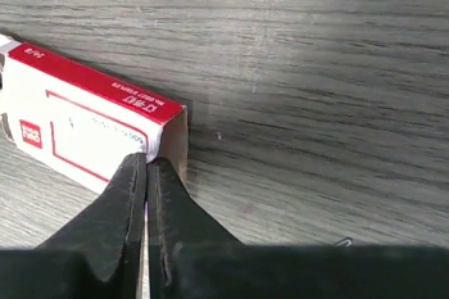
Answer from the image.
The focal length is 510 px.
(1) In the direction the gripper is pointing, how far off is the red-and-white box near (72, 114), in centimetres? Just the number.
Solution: 2
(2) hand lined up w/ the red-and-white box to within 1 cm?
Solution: No.
